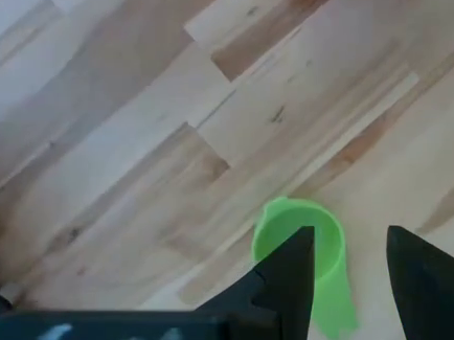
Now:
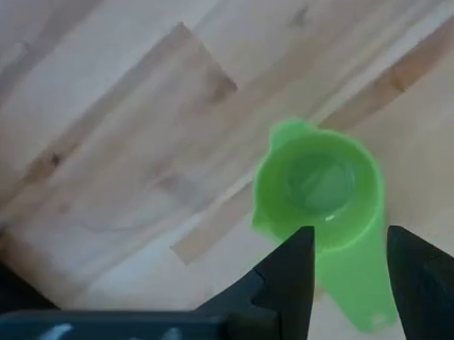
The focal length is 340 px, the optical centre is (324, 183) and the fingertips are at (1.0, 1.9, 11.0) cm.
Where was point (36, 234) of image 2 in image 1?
[56, 295]
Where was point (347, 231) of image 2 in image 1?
[320, 270]
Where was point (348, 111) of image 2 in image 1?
[314, 180]
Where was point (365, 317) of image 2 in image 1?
[334, 329]
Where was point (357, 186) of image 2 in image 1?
[324, 237]
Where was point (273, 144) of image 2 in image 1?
[267, 216]
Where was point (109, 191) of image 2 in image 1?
[122, 254]
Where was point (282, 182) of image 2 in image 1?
[272, 239]
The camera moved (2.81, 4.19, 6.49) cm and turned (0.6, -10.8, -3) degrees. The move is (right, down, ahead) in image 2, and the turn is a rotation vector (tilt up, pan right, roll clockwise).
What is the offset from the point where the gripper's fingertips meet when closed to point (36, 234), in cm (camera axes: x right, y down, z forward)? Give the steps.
Same point in image 1: (56, 295)
Lens distortion: small
Without the rotation = (56, 295) rotated by (-0.6, 10.8, 3) degrees = (142, 275)
Disparity in x = 142 - 36 = 106 px
Pixels from centre = 142 - 324 = -182 px
Depth = (focal length * move right - pixels from centre * move ahead) / disparity = (340 * 2.81 - (-182) * 6.49) / 106 = (955.4 - (-1181.18)) / 106 = 2136.58 / 106 = 20.2 cm
Right of the camera: about -17.4 cm
Down from the camera: about 3.1 cm
From the fingertips = (right, down, depth) - fingertips = (-17.4, 3.1, 20.2) - (1.0, 1.9, 11.0) = (-18.4, 1.2, 9.2) cm
Between the fingers? no
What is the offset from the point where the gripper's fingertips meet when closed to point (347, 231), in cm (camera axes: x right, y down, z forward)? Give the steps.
Same point in image 1: (320, 270)
Lens distortion: small
Without the rotation = (320, 270) rotated by (-0.6, 10.8, 3) degrees = (380, 276)
Disparity in y = 276 - 231 = 45 px
Pixels from centre = 276 - 183 = 93 px
Depth = (focal length * move down - pixels from centre * move ahead) / disparity = (340 * 4.19 - 93 * 6.49) / 45 = (1424.6 - 603.57) / 45 = 821.03 / 45 = 18.2 cm
Right of the camera = (x - centre x) * depth / focal length = (347 - 324) * 18.2 / 340 = 1.2 cm
Down from the camera = (y - centre y) * depth / focal length = (231 - 183) * 18.2 / 340 = 2.6 cm
From the fingertips = (right, down, depth) - fingertips = (1.2, 2.6, 18.2) - (1.0, 1.9, 11.0) = (0.2, 0.7, 7.2) cm
Between the fingers? no
